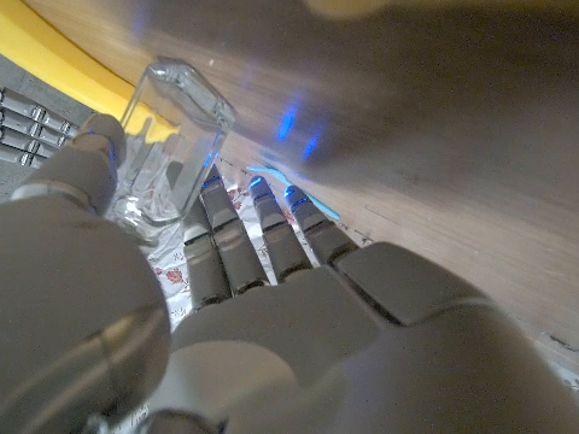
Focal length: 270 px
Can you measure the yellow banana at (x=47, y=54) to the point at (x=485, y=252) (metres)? 0.281
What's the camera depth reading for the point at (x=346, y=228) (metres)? 0.323
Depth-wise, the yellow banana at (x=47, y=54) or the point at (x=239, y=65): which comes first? point at (x=239, y=65)
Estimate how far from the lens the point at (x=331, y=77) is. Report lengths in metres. 0.075
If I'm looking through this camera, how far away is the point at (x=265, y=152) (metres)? 0.191
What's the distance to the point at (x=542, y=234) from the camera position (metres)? 0.098
